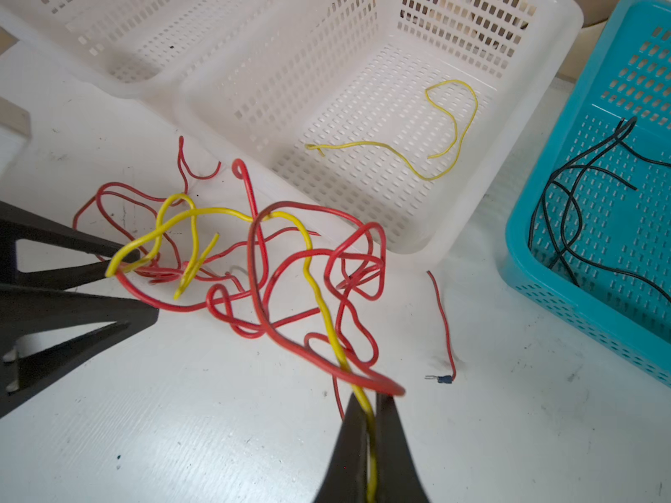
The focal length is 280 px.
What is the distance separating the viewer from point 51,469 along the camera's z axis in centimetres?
27.2

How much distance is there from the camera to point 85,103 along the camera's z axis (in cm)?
40.9

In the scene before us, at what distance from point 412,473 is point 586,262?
330 millimetres

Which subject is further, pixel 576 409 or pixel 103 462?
pixel 103 462

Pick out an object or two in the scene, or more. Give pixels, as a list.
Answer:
- yellow strand (334, 335)

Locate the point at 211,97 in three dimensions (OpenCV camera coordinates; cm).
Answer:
(-11.1, -13.3, 27.2)

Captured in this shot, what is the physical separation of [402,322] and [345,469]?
0.734 feet

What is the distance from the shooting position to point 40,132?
1.306 feet

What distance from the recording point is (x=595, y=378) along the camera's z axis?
0.791ft

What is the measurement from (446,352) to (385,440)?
221 millimetres

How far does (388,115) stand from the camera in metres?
0.355

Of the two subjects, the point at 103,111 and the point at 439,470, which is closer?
the point at 439,470

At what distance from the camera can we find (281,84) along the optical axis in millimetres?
318

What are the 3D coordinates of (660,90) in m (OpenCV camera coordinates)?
(0.385, -0.179, 0.283)

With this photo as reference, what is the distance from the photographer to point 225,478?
0.254 metres

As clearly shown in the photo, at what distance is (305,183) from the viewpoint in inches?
13.07

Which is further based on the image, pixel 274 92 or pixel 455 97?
pixel 455 97

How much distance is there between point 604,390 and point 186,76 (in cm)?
46.6
